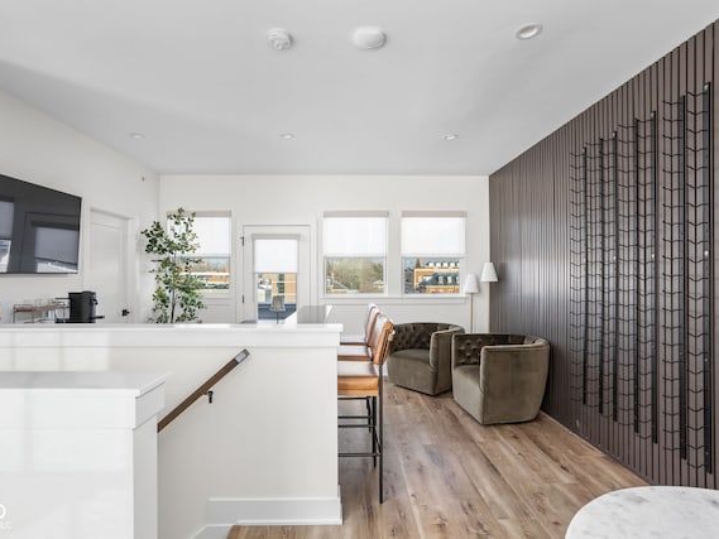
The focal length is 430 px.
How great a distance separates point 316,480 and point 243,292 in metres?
3.58

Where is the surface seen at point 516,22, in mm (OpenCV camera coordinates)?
(799, -1264, 2176)

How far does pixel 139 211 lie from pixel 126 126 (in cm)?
143

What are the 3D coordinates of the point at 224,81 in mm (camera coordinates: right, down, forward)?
(-906, -1260, 2845)

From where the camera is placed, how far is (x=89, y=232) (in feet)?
13.2

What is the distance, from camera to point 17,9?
207 cm

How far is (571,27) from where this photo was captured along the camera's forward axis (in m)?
2.22

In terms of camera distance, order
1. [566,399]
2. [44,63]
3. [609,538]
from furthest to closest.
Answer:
[566,399] > [44,63] > [609,538]

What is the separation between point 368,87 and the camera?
2924 mm

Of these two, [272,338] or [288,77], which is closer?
[272,338]

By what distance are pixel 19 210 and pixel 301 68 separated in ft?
7.42

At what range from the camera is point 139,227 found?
491cm

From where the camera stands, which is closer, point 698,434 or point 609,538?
point 609,538

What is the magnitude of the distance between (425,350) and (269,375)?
10.3ft

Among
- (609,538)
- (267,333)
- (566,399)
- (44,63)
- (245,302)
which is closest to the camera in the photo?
(609,538)

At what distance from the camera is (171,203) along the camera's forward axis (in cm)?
540

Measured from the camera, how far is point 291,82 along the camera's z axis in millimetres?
2861

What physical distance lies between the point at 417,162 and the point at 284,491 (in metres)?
3.69

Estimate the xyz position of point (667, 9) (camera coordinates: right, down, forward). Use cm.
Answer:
(150, -127, 208)

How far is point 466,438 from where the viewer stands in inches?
134

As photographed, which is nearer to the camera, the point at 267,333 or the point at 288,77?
the point at 267,333

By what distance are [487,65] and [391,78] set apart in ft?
1.98

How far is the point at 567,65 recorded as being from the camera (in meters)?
2.62
